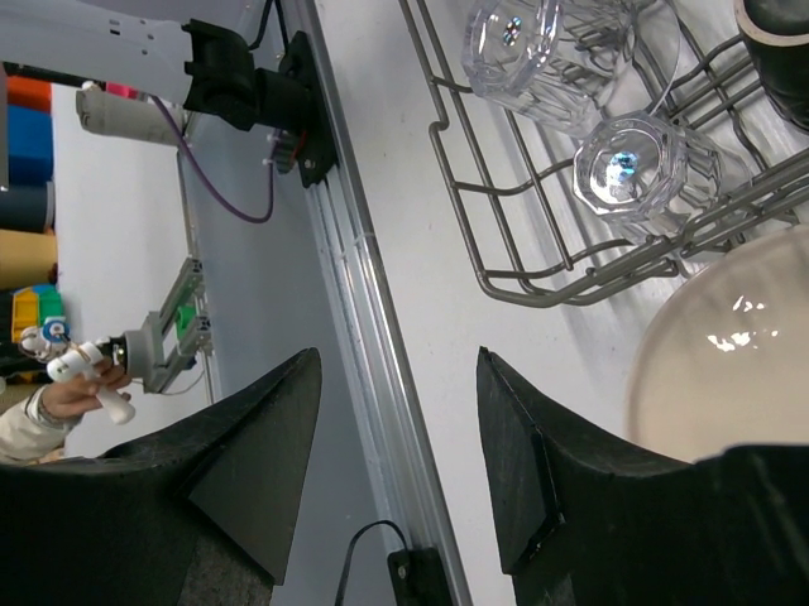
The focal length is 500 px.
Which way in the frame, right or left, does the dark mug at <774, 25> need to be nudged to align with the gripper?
left
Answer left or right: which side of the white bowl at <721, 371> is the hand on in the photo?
left
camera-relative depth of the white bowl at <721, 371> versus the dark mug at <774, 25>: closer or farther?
farther
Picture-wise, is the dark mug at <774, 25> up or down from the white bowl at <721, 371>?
up
